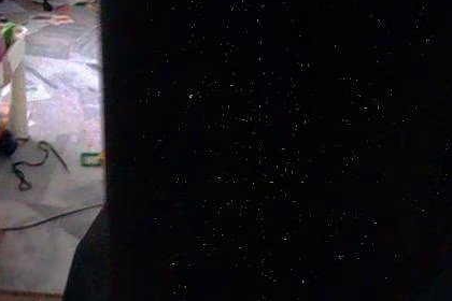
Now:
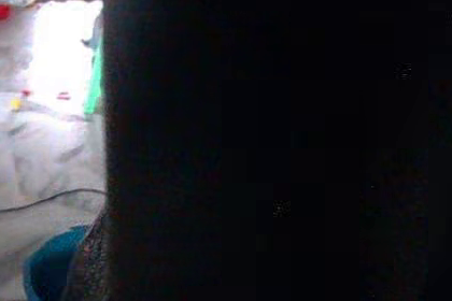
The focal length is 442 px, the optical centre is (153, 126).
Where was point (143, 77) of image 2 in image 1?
moved
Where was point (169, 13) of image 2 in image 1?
moved
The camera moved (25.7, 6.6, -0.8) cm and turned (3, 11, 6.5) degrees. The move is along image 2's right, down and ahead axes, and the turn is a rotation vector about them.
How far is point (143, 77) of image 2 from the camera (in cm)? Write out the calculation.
Same point in image 1: it moved, so can't triangulate
Depth ≈ 5.0 cm
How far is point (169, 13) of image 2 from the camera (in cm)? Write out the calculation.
Same point in image 1: it moved, so can't triangulate
Depth ≈ 4.8 cm
